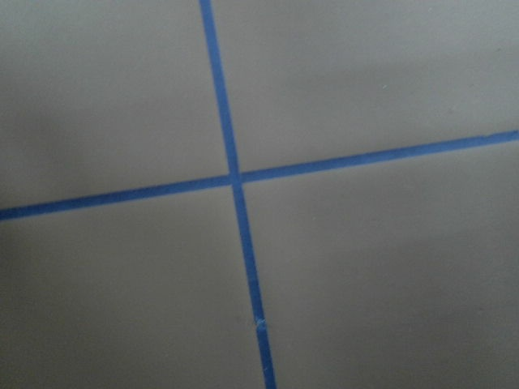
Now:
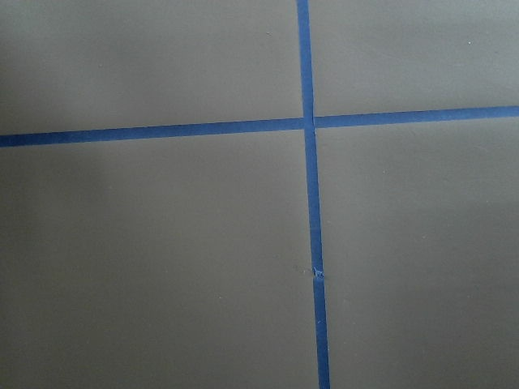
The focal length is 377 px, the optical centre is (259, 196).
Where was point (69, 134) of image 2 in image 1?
[0, 213]
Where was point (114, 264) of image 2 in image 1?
[58, 334]
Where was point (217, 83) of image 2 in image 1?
[142, 149]
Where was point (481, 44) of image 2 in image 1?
[396, 87]
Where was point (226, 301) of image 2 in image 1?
[172, 359]
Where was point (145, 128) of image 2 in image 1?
[75, 200]
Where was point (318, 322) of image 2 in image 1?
[264, 369]
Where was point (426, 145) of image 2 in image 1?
[352, 189]
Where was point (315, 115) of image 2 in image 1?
[241, 171]
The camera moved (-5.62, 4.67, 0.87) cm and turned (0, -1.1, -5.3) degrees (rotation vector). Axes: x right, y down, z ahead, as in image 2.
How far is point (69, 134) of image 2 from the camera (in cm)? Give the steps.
Same point in image 1: (0, 213)
Lens distortion: small
With the camera's turn undone = (0, 213) rotated by (0, 1.1, 5.3) degrees = (10, 189)
Shift in x = 10 - 69 = -59 px
Pixels from centre = 10 - 259 = -249 px
Depth = (focal length × move right - pixels from centre × move ahead) / shift = (377 × (-5.62) - (-249) × 0.87) / (-59) = (-2118.74 - (-216.63)) / (-59) = -1902.11 / (-59) = 32.2 cm
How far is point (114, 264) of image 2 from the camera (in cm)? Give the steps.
Same point in image 1: (58, 334)
Lens distortion: small
With the camera's turn undone = (58, 334) rotated by (0, 1.1, 5.3) degrees = (55, 314)
Shift in x = 55 - 114 = -59 px
Pixels from centre = 55 - 259 = -204 px
Depth = (focal length × move right - pixels from centre × move ahead) / shift = (377 × (-5.62) - (-204) × 0.87) / (-59) = (-2118.74 - (-177.48)) / (-59) = -1941.26 / (-59) = 32.9 cm
